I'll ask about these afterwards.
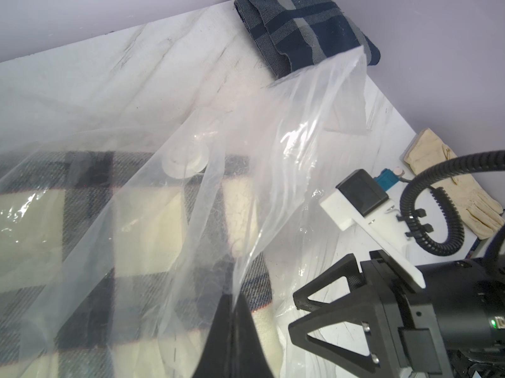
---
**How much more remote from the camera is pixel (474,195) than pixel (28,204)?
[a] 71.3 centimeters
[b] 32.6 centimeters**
[b]

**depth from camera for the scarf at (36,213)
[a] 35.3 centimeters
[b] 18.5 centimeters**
[b]

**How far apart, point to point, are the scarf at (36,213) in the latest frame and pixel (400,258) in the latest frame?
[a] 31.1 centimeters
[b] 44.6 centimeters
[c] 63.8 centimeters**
[a]

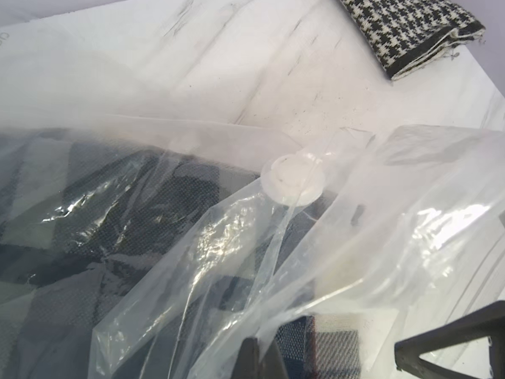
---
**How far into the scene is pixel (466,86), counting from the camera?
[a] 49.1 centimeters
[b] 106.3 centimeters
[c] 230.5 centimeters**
[a]

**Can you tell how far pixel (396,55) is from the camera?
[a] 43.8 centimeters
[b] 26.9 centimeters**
[a]

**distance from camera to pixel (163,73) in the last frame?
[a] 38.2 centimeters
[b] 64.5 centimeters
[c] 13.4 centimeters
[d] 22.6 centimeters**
[a]

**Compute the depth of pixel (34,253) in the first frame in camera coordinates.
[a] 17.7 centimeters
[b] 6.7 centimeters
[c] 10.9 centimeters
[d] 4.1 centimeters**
[a]

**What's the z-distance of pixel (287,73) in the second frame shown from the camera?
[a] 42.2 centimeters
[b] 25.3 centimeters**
[a]

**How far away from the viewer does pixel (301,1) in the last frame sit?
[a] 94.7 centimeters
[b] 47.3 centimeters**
[b]

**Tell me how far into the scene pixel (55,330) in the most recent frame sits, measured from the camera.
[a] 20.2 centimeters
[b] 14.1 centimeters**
[a]

